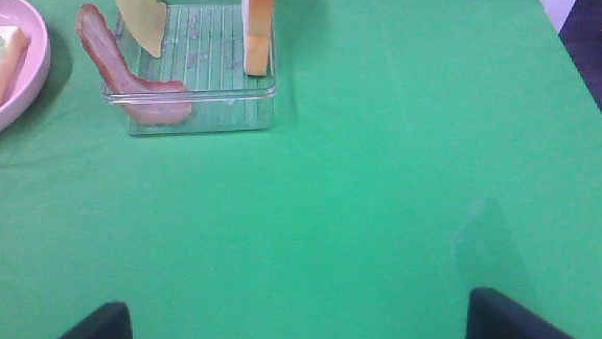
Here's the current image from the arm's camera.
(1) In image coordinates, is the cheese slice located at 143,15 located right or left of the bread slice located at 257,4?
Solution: left
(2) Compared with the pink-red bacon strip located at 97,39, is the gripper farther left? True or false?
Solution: false
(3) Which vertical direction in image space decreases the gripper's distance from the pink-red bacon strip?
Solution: up
